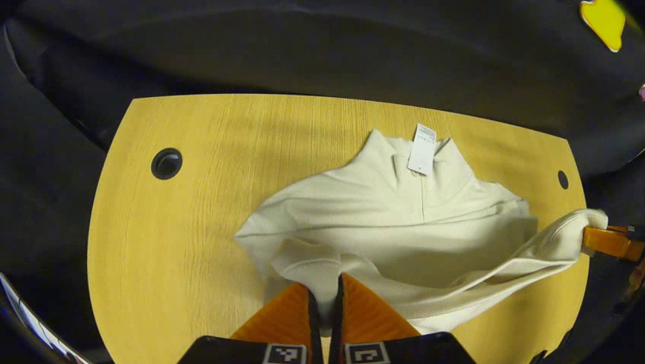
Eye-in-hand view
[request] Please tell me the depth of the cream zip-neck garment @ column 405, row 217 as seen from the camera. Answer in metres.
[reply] 0.289 metres
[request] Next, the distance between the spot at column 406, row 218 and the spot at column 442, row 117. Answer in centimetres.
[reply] 21.9 centimetres
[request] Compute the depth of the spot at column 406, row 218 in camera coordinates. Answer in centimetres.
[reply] 28.8 centimetres
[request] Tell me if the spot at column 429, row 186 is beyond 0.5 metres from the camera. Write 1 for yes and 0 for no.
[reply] 0
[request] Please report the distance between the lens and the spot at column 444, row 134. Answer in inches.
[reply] 13.9 inches
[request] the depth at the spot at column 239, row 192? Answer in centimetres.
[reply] 28.4 centimetres
